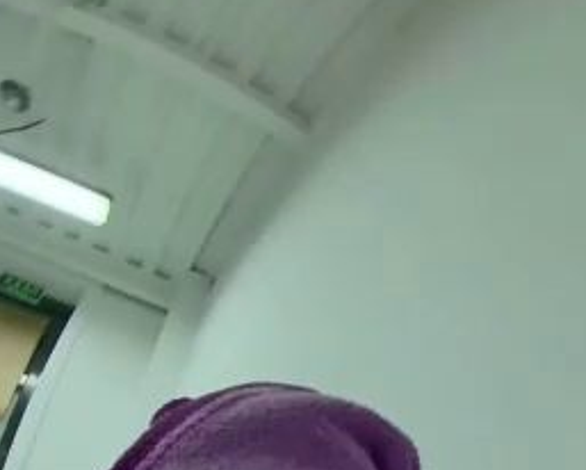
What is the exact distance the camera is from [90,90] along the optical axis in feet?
6.595

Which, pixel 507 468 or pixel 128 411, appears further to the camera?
pixel 128 411

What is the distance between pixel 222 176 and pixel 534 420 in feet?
7.199

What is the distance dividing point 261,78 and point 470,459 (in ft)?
6.733

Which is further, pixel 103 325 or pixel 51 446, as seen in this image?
pixel 103 325

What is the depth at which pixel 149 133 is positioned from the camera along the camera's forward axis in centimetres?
214.3

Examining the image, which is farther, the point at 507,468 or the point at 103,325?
the point at 103,325

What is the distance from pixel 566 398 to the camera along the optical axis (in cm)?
22.5

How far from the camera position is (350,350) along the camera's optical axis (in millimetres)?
579

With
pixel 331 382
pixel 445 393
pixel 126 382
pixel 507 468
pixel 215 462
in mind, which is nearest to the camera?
pixel 215 462

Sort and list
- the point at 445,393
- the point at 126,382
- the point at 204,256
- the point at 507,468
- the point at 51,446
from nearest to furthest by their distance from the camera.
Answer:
the point at 507,468
the point at 445,393
the point at 51,446
the point at 126,382
the point at 204,256

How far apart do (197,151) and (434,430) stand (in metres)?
2.124

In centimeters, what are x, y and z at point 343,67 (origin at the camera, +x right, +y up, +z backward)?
(23.7, 89.0, -187.2)

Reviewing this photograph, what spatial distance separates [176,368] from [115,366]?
449 millimetres

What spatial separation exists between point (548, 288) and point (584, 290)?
42mm

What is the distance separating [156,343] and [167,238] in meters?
0.753

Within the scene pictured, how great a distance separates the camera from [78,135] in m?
2.161

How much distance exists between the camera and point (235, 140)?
2.132 m

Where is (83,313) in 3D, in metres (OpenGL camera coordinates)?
(-1.513, -0.459, -2.318)

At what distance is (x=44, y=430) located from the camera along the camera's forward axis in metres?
1.625

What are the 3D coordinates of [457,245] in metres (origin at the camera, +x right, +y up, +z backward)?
(0.239, -0.004, -0.486)

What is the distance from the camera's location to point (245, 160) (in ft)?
7.185

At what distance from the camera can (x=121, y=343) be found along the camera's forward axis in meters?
2.256
